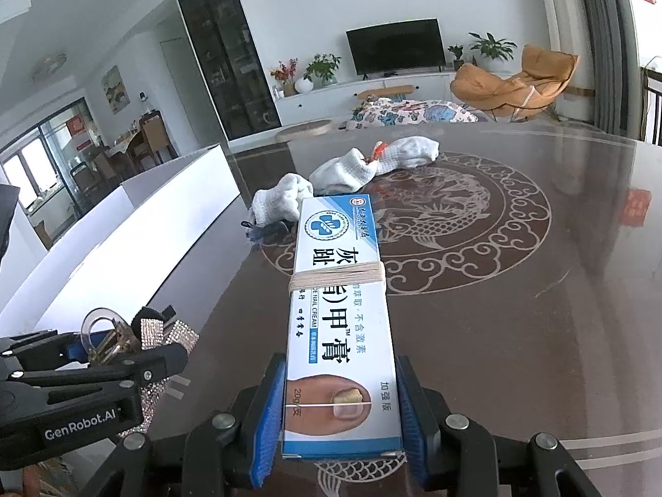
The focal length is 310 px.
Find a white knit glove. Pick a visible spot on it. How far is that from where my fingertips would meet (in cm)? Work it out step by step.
Where the fingertips would meet: pixel (340, 369), depth ≈ 12.9 cm
White knit glove: pixel (273, 204), depth ≈ 35.8 cm
Forward = object depth - fingertip depth = 35.8 - 12.9 = 22.9 cm
Right of the fingertips ≈ -7.9 cm
Down from the fingertips ≈ -13.4 cm
Total distance = √(forward² + right² + down²) = √(22.9² + (-7.9)² + (-13.4)²) = 27.7 cm
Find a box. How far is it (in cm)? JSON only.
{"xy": [342, 404], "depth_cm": 9.7}
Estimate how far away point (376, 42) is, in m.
2.252
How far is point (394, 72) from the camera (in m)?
2.468
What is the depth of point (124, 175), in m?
3.519
